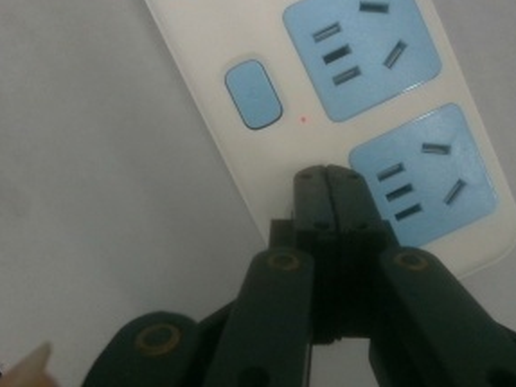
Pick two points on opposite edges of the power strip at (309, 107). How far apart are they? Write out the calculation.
Real size ≈ 7.0 cm
Edges: (221, 151), (447, 41)
Size in pixels = √((447 − 221)² + (151 − 41)²) = 251 px
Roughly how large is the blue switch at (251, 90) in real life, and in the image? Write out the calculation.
Real size ≈ 1.8 cm
Edges: (239, 66), (269, 125)
Size in pixels = √((269 − 239)² + (125 − 66)²) = 66 px
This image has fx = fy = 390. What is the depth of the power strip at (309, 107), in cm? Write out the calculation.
Depth = focal length × real size ÷ size in pixels = 390 × 7.0 ÷ 251 = 10.9 cm
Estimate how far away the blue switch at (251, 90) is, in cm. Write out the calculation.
Depth = focal length × real size ÷ size in pixels = 390 × 1.8 ÷ 66 = 10.6 cm
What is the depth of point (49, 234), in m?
0.142
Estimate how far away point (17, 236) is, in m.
0.141
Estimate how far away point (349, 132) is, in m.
0.109
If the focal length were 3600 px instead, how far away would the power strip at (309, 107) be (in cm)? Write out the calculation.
Depth = focal length × real size ÷ size in pixels = 3600 × 7.0 ÷ 251 = 100.4 cm
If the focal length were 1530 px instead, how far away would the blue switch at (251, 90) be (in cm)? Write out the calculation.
Depth = focal length × real size ÷ size in pixels = 1530 × 1.8 ÷ 66 = 41.7 cm
